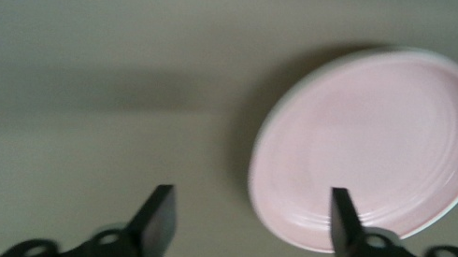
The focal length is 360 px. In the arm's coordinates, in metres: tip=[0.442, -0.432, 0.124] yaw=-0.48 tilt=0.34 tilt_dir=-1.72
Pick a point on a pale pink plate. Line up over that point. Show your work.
Pale pink plate: pixel (391, 125)
Where the gripper would land: (242, 95)
Error right in the picture ≈ 0.119 m
Error up in the picture ≈ -0.031 m
Picture right, in the arm's axes = (cos(yaw), sin(yaw)) = (cos(-0.48), sin(-0.48)) = (0.887, -0.462)
Picture up, in the arm's axes = (-sin(yaw), cos(yaw)) = (0.462, 0.887)
Move = error right × picture right + error up × picture up = 0.119 × (0.887, -0.462) + (-0.031) × (0.462, 0.887) = (0.091, -0.082) m
Target = tip + move = (0.442, -0.432) + (0.091, -0.082) = (0.533, -0.514) m
Distance to move = √(0.091² + (-0.082)²) = 0.122 m
Lined up before the move (within 0.02 m)? 0.122 ≥ 0.02, so no
